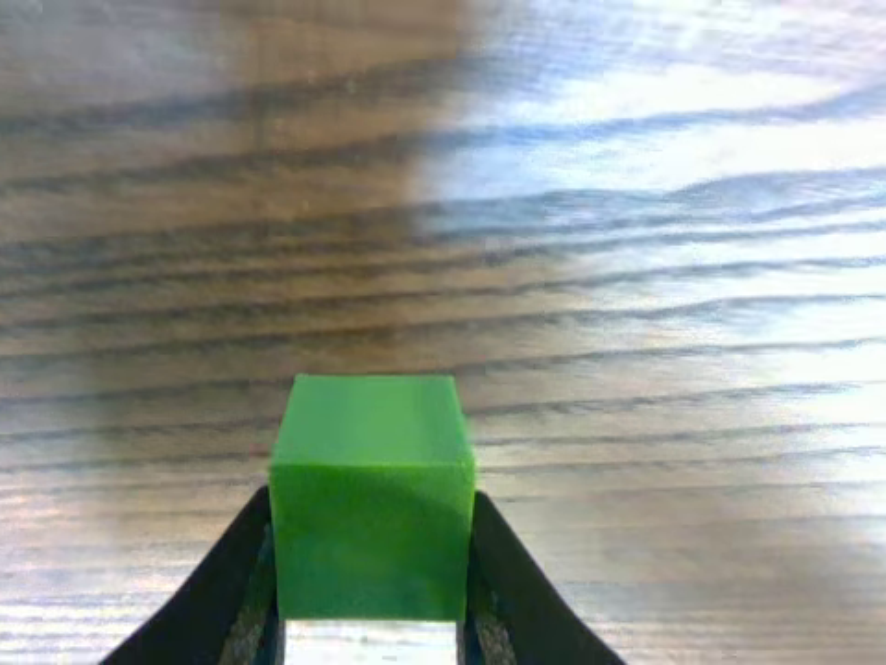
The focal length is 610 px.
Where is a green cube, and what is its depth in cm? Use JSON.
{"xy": [373, 459], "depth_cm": 7.4}
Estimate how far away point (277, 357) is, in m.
0.12
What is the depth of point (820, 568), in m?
0.14
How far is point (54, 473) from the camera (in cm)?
12.5
